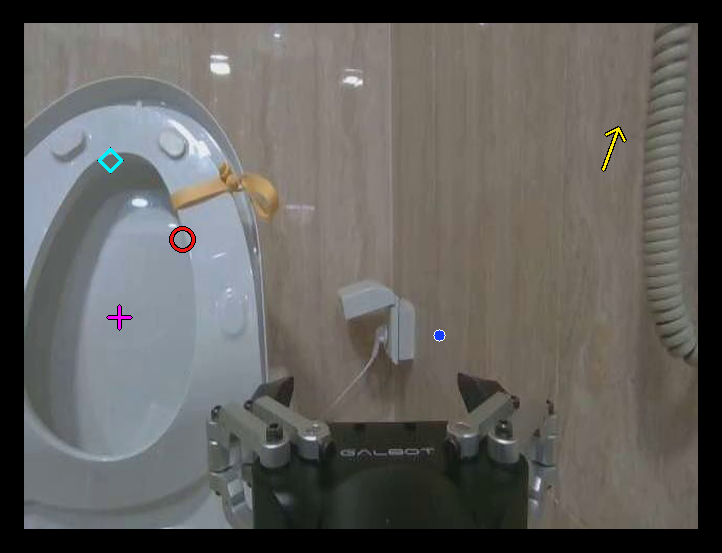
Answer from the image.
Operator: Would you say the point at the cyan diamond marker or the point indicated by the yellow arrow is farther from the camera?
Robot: The point at the cyan diamond marker
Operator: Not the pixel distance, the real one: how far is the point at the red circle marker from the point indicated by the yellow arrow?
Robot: Around 557 millimetres
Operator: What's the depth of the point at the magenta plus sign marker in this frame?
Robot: Around 485 millimetres
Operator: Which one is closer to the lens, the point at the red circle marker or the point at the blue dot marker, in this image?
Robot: The point at the red circle marker
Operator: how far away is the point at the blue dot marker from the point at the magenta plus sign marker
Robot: Around 544 millimetres
